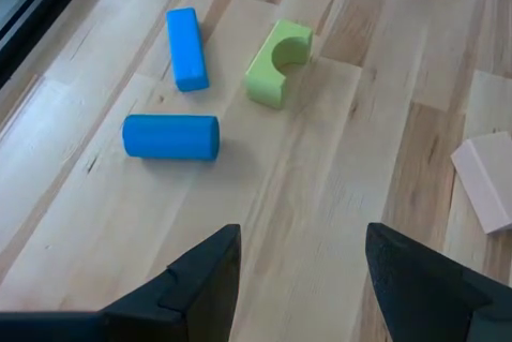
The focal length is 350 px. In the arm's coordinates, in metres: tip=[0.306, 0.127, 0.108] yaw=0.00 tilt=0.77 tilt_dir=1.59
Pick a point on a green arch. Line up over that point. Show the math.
Green arch: pixel (280, 63)
Going straight down, the gripper lands at: (296, 290)
Gap right in the image ≈ -0.010 m
Gap up in the image ≈ 0.168 m
Image right, in the arm's axes = (cos(yaw), sin(yaw)) = (cos(0.00), sin(0.00)) = (1.000, 0.000)
Image up, in the arm's axes = (-sin(yaw), cos(yaw)) = (0.000, 1.000)
Move = gap right · image right + gap up · image up = -0.010 · (1.000, 0.000) + 0.168 · (0.000, 1.000) = (-0.010, 0.168) m
Goal = tip + move = (0.306, 0.127) + (-0.010, 0.168) = (0.296, 0.295) m
Length of the move = √((-0.010)² + 0.168²) = 0.168 m
Lined up before moving (within 0.02 m)? 0.168 ≥ 0.02, so no
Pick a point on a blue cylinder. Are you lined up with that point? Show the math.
Blue cylinder: pixel (171, 137)
Going straight down, the gripper lands at: (296, 290)
Gap right in the image ≈ -0.084 m
Gap up in the image ≈ 0.096 m
Image right, in the arm's axes = (cos(yaw), sin(yaw)) = (cos(0.00), sin(0.00)) = (1.000, 0.000)
Image up, in the arm's axes = (-sin(yaw), cos(yaw)) = (0.000, 1.000)
Move = gap right · image right + gap up · image up = -0.084 · (1.000, 0.000) + 0.096 · (0.000, 1.000) = (-0.084, 0.096) m
Goal = tip + move = (0.306, 0.127) + (-0.084, 0.096) = (0.222, 0.223) m
Length of the move = √((-0.084)² + 0.096²) = 0.128 m
Lined up (within 0.02 m)? 0.128 ≥ 0.02, so no
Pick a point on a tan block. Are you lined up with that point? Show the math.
Tan block: pixel (498, 182)
Going straight down, the gripper lands at: (296, 290)
Gap right in the image ≈ 0.129 m
Gap up in the image ≈ 0.062 m
Image right, in the arm's axes = (cos(yaw), sin(yaw)) = (cos(0.00), sin(0.00)) = (1.000, 0.000)
Image up, in the arm's axes = (-sin(yaw), cos(yaw)) = (0.000, 1.000)
Move = gap right · image right + gap up · image up = 0.129 · (1.000, 0.000) + 0.062 · (0.000, 1.000) = (0.129, 0.062) m
Goal = tip + move = (0.306, 0.127) + (0.129, 0.062) = (0.435, 0.189) m
Length of the move = √(0.129² + 0.062²) = 0.143 m
Lined up (within 0.02 m)? 0.143 ≥ 0.02, so no
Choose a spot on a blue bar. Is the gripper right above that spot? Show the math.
Blue bar: pixel (186, 49)
Going straight down, the gripper lands at: (296, 290)
Gap right in the image ≈ -0.085 m
Gap up in the image ≈ 0.183 m
Image right, in the arm's axes = (cos(yaw), sin(yaw)) = (cos(0.00), sin(0.00)) = (1.000, 0.000)
Image up, in the arm's axes = (-sin(yaw), cos(yaw)) = (0.000, 1.000)
Move = gap right · image right + gap up · image up = -0.085 · (1.000, 0.000) + 0.183 · (0.000, 1.000) = (-0.085, 0.183) m
Goal = tip + move = (0.306, 0.127) + (-0.085, 0.183) = (0.221, 0.310) m
Length of the move = √((-0.085)² + 0.183²) = 0.202 m
Lined up (within 0.02 m)? 0.202 ≥ 0.02, so no
